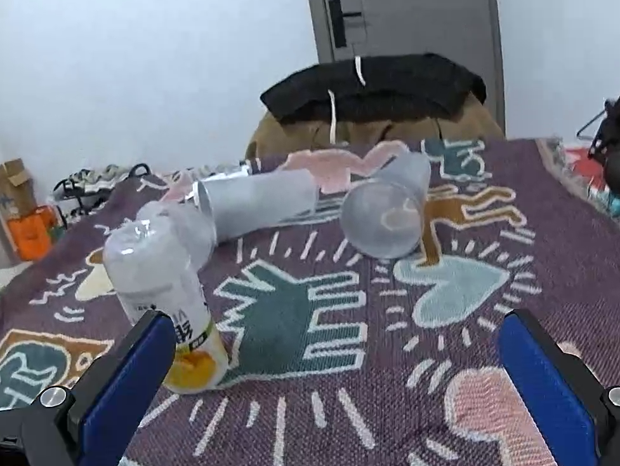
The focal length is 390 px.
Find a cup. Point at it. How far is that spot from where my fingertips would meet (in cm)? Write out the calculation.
Where the fingertips would meet: pixel (339, 309), depth: about 12.9 cm
Cup: pixel (384, 207), depth: about 39.1 cm
Ahead = object depth - fingertip depth = 39.1 - 12.9 = 26.2 cm
Right of the fingertips: about 4.8 cm
Down from the fingertips: about -3.0 cm
Straight-line distance = sqrt(ahead^2 + right^2 + down^2) = sqrt(26.2^2 + 4.8^2 + (-3.0)^2) = 26.8 cm
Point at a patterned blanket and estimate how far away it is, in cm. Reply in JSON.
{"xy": [363, 442], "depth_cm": 21.7}
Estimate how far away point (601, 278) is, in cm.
30.2
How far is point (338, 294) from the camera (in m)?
0.366
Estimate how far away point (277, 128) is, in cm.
85.4
